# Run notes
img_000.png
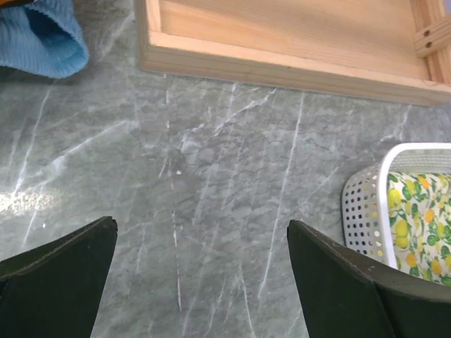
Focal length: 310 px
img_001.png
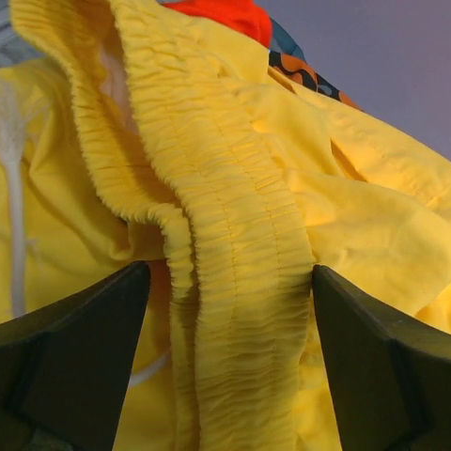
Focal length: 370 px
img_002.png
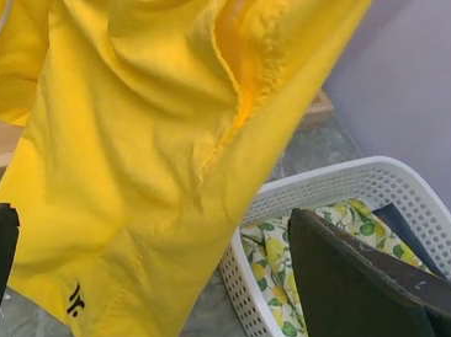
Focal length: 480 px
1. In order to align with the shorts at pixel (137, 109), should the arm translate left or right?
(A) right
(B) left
B
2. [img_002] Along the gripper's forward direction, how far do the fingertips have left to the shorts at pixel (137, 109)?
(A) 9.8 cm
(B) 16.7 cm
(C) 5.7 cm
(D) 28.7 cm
B
